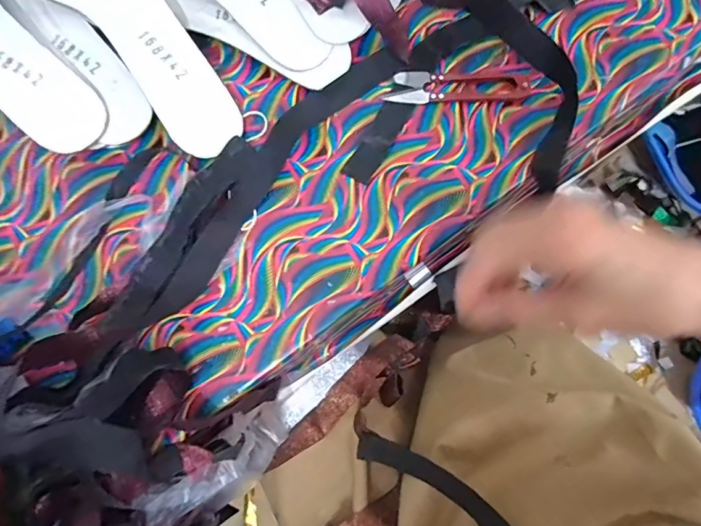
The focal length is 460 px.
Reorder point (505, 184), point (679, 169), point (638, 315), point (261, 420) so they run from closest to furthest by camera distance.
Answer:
point (638, 315), point (505, 184), point (261, 420), point (679, 169)

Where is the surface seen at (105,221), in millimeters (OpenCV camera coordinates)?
(-183, -31, 363)

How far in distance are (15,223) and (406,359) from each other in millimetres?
351

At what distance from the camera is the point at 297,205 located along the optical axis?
0.355m

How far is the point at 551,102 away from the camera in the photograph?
0.342 meters

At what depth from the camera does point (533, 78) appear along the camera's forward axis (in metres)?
0.343

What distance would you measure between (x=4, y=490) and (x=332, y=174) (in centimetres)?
28.1

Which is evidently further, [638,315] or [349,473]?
[349,473]

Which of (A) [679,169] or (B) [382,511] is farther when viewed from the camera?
(A) [679,169]

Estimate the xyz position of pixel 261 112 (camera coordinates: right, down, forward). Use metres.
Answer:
(-0.069, -0.119, 0.371)

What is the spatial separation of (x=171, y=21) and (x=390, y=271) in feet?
0.822

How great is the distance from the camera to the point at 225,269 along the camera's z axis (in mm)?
349

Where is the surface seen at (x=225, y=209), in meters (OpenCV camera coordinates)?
(-0.092, -0.040, 0.352)

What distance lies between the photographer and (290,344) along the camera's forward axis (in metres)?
0.334

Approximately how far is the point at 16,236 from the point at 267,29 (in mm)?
249

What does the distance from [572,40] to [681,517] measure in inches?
14.45

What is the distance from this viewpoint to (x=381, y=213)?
343 millimetres

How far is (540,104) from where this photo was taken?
1.127 ft

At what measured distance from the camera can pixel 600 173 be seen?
3.243 feet

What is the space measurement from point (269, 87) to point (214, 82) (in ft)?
0.136

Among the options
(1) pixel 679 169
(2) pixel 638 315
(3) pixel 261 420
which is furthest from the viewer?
(1) pixel 679 169

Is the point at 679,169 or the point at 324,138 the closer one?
the point at 324,138

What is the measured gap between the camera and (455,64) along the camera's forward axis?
356mm
